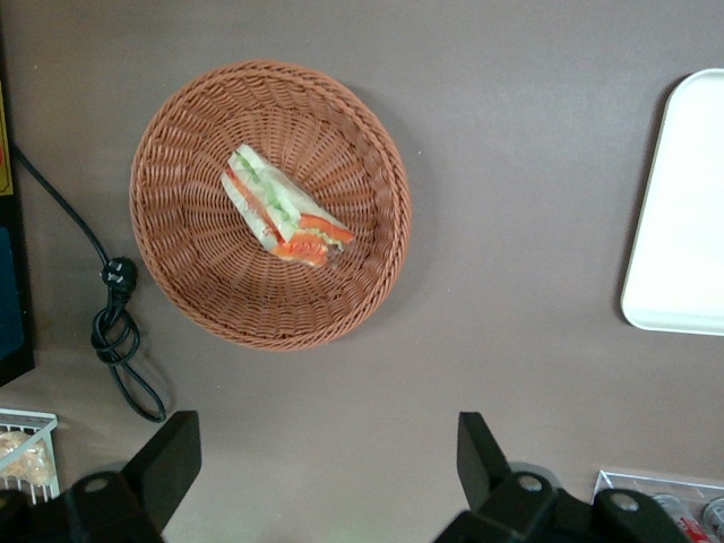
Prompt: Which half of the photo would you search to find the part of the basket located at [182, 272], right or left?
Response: left

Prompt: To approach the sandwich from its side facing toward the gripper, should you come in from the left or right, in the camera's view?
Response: right

